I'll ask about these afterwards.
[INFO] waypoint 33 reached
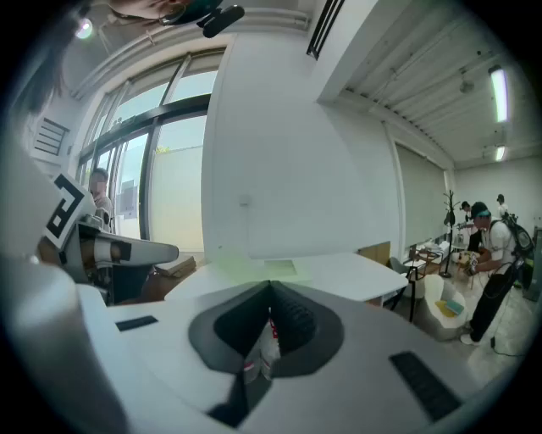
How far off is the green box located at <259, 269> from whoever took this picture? 79 centimeters
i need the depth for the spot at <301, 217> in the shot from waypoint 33 107 centimeters
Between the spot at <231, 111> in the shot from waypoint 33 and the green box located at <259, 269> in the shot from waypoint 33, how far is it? 143 centimeters
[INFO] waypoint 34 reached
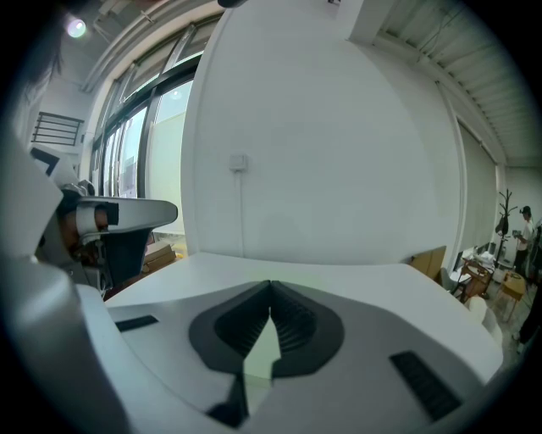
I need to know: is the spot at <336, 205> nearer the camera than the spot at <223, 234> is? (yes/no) yes
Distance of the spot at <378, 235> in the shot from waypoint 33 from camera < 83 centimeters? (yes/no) no
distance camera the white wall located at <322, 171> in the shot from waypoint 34 57 centimeters
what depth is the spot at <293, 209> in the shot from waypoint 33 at 106 centimeters
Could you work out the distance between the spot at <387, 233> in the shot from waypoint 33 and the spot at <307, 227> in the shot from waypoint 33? 108 centimeters
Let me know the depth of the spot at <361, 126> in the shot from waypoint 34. 51 centimeters
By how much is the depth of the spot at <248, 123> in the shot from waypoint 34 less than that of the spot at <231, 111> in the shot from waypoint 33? 43 centimeters
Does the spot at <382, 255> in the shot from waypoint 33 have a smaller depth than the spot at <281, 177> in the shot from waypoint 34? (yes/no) no
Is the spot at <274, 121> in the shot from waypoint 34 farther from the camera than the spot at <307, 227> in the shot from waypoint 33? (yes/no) no
